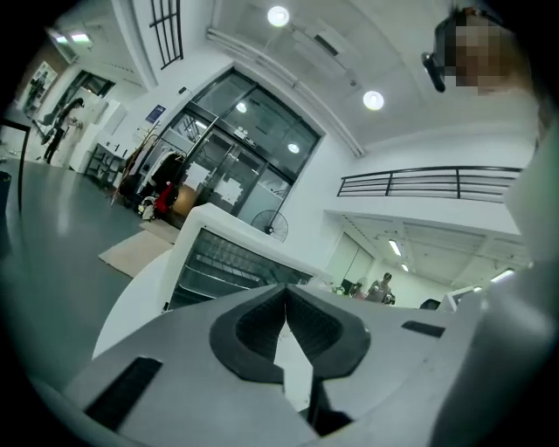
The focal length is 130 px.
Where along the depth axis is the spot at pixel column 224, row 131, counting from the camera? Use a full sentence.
From where the picture was taken, the spot at pixel column 224, row 131 is about 255.6 centimeters away.
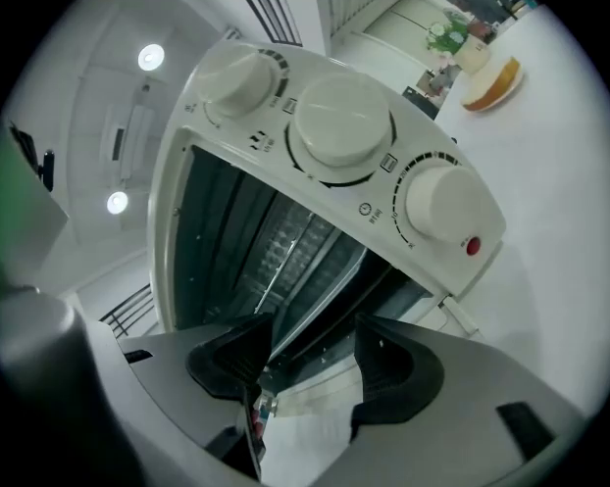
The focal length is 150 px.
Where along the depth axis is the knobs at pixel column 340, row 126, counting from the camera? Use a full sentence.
From where the picture was taken, the knobs at pixel column 340, row 126 is about 4.6 centimeters away.
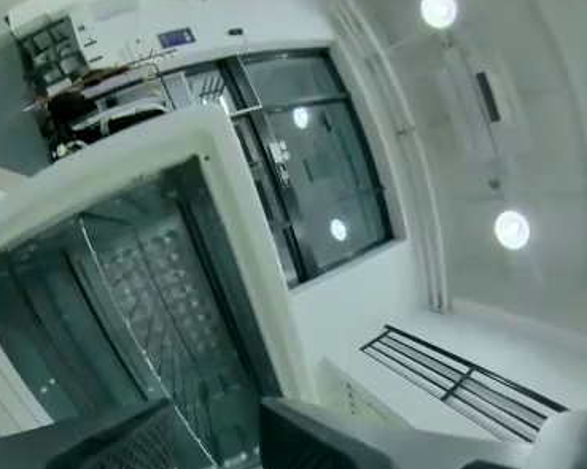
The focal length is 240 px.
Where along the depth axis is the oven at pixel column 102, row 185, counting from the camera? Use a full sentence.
From where the picture was taken, the oven at pixel column 102, row 185 is about 11.4 centimeters away.
